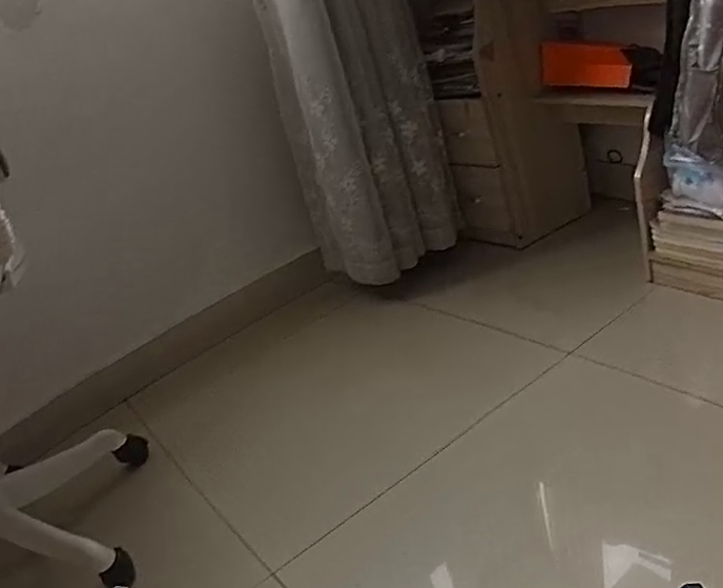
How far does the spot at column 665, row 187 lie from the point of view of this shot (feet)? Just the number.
4

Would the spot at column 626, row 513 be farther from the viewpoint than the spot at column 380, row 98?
no

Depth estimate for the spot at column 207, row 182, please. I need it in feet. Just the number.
5

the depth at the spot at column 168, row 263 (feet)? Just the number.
5

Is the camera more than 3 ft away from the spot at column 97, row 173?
yes

